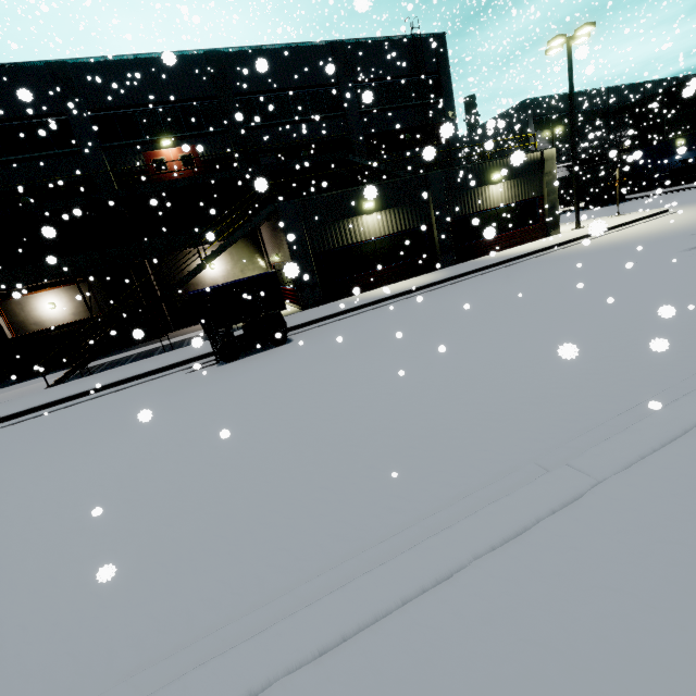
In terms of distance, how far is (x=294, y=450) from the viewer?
5359 mm

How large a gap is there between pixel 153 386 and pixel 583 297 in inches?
502

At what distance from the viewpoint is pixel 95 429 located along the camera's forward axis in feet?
28.1

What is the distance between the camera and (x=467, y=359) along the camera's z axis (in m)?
7.09

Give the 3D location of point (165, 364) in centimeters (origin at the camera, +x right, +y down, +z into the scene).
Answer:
(-647, 60, 1237)

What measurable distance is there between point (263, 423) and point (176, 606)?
11.3ft

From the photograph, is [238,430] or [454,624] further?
[238,430]

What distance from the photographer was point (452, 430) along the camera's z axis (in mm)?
4852

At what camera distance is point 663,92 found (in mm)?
41188

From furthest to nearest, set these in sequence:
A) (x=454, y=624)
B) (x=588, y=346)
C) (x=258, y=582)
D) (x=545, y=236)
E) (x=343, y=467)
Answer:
(x=545, y=236)
(x=588, y=346)
(x=343, y=467)
(x=258, y=582)
(x=454, y=624)

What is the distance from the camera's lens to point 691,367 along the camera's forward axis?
4930mm

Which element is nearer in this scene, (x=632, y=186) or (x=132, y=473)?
(x=132, y=473)

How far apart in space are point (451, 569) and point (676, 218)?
23.7 metres

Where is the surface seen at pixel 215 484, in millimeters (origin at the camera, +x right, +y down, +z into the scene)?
(-1890, 1952, 4977)

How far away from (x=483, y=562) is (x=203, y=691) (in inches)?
81.8

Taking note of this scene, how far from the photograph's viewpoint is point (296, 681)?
2205mm

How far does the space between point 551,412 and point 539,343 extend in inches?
109

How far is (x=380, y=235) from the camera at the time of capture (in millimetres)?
17875

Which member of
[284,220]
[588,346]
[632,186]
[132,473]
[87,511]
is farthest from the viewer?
[632,186]

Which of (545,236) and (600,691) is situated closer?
(600,691)

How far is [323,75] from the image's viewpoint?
2286 centimetres

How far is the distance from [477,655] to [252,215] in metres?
24.4

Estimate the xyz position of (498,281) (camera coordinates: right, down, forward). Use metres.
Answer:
(5.92, -2.63, 13.69)
